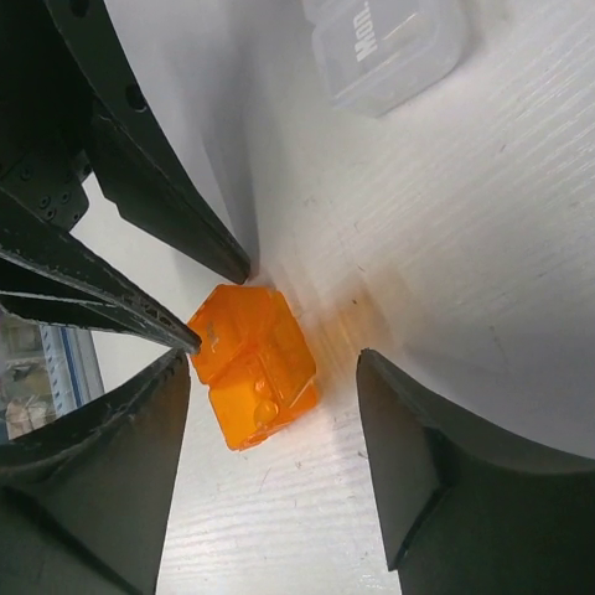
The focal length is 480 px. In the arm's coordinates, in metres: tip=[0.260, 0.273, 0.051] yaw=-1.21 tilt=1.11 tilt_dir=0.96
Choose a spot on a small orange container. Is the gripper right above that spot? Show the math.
Small orange container: pixel (255, 362)
Where the gripper would land: (346, 347)
Error right in the image ≈ -0.025 m
Error up in the image ≈ -0.007 m
Image right, in the arm's axes = (cos(yaw), sin(yaw)) = (cos(-1.21), sin(-1.21)) = (0.353, -0.936)
Image up, in the arm's axes = (-sin(yaw), cos(yaw)) = (0.936, 0.353)
Move = error right × image right + error up × image up = -0.025 × (0.353, -0.936) + (-0.007) × (0.936, 0.353) = (-0.015, 0.021) m
Goal = tip + move = (0.260, 0.273) + (-0.015, 0.021) = (0.245, 0.294) m
Length of the move = √((-0.015)² + 0.021²) = 0.026 m
Lined up (within 0.02 m)? 0.026 ≥ 0.02, so no
